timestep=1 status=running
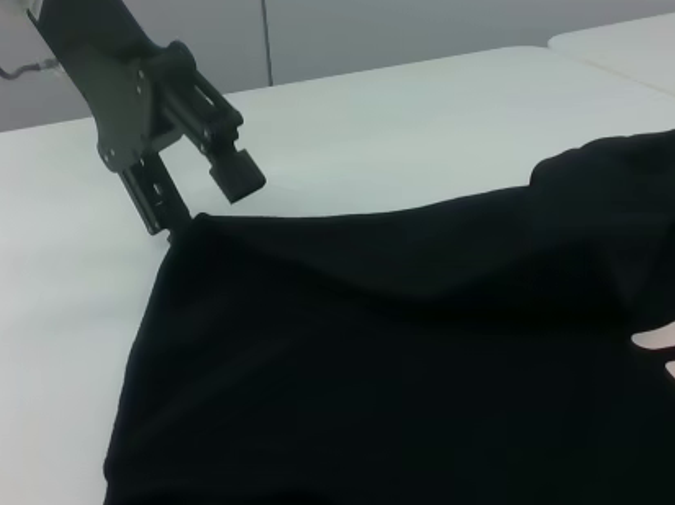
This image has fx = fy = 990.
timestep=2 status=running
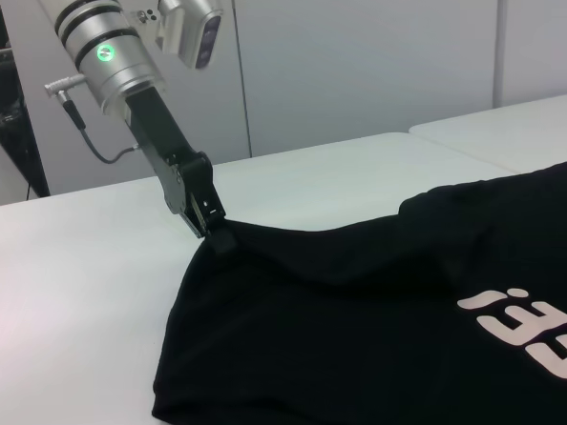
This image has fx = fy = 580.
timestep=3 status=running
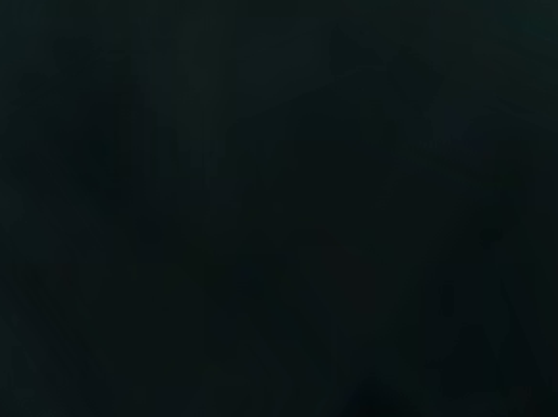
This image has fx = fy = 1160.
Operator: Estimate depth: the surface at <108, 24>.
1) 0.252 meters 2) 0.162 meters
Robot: 1
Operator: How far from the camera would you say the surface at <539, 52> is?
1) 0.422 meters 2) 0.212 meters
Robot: 2
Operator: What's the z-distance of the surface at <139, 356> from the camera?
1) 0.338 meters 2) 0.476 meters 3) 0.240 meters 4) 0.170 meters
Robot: 3
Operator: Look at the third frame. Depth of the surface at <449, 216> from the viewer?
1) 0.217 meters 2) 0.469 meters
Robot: 1
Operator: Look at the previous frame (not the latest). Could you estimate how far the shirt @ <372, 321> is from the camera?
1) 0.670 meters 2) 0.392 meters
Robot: 2
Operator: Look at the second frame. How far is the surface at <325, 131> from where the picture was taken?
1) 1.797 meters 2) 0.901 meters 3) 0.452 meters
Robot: 2
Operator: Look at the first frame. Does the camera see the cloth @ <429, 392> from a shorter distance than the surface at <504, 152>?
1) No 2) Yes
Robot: 2
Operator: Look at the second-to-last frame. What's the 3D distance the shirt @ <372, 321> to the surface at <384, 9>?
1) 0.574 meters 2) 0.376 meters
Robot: 1
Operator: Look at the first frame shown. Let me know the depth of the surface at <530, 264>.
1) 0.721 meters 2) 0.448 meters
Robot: 2
